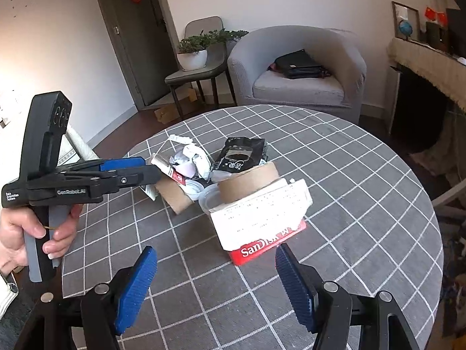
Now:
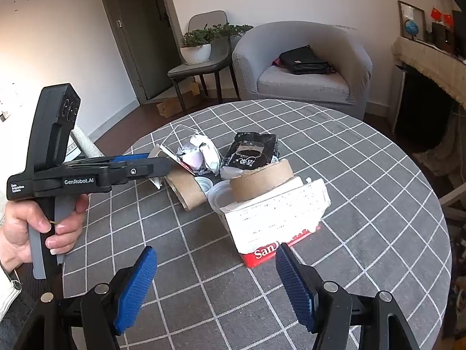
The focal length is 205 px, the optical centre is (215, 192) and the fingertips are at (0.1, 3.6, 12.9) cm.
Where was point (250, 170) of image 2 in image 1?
[237, 173]
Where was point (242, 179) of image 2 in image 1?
[228, 181]
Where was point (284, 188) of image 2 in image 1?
[268, 189]
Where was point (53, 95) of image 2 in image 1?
[44, 103]
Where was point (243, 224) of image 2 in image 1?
[226, 223]
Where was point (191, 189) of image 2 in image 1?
[179, 195]
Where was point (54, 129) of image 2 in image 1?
[46, 137]
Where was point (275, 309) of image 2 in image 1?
[261, 305]
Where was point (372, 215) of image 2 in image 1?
[359, 214]
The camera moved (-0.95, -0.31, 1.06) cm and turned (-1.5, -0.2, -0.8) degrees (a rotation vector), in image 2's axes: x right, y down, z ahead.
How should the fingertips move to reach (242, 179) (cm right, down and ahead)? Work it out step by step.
Same point in image 1: (228, 181)
Lens distortion: small
With the camera's turn undone = (228, 181) rotated by (1.5, 0.2, 0.8) degrees = (229, 176)
Parallax in x = 229 - 242 = -13 px
Pixels from centre = 229 - 215 = 14 px
Depth = (focal length × move right - pixels from centre × move ahead) / parallax = (205 × (-0.95) - 14 × 1.06) / (-13) = (-194.75 - 14.84) / (-13) = -209.59 / (-13) = 16.1 cm
Right of the camera = (x - centre x) × depth / focal length = (242 - 215) × 16.1 / 205 = 2.1 cm
Down from the camera = (y - centre y) × depth / focal length = (179 - 192) × 16.1 / 205 = -1.0 cm
Offset = (right, down, depth) - fingertips = (2.1, -1.0, 16.1) - (0.1, 3.6, 12.9) = (2.0, -4.6, 3.2) cm
Would closing now pinch that exact spot? no
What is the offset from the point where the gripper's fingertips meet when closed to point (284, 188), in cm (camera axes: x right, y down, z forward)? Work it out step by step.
Same point in image 1: (268, 189)
Lens distortion: too large to triangulate
Depth by eye ≈ 16.1 cm
Right of the camera ≈ 5.6 cm
Down from the camera ≈ -0.3 cm
Offset = (right, down, depth) - fingertips = (5.6, -0.3, 16.1) - (0.1, 3.6, 12.9) = (5.5, -3.9, 3.2) cm
Would closing now pinch that exact spot? no
